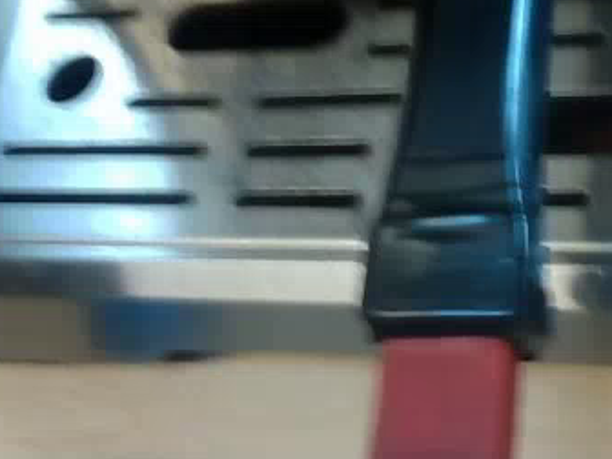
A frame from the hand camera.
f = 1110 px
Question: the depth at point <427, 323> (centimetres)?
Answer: 16

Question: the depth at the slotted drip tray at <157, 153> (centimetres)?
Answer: 33

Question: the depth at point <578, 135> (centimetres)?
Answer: 28

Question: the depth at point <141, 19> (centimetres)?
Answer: 35

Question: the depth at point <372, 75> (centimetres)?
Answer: 31

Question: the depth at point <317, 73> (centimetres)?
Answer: 32

